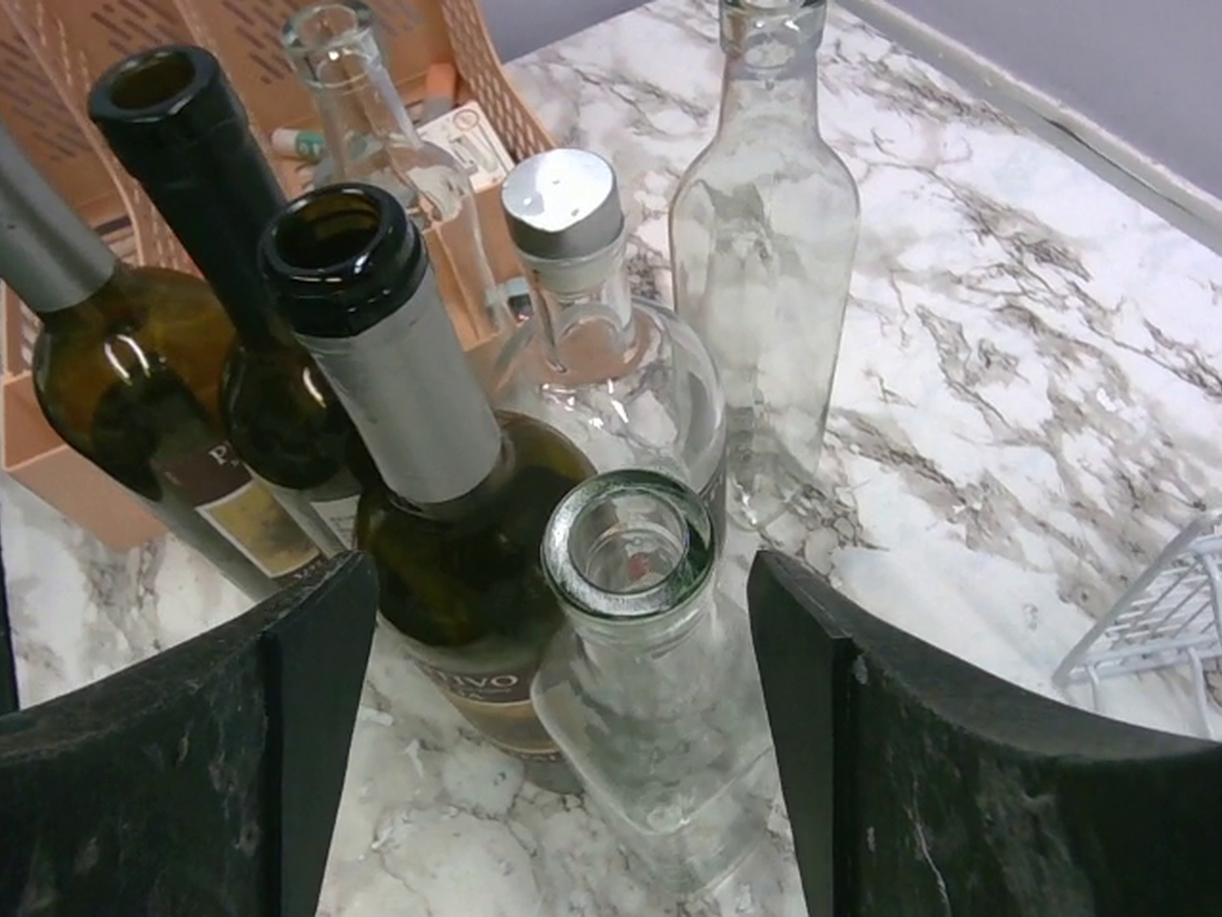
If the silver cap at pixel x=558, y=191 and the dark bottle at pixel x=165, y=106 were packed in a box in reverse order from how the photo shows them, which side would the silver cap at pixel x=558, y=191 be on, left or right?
left
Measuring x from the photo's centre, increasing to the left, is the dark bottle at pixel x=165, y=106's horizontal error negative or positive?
positive
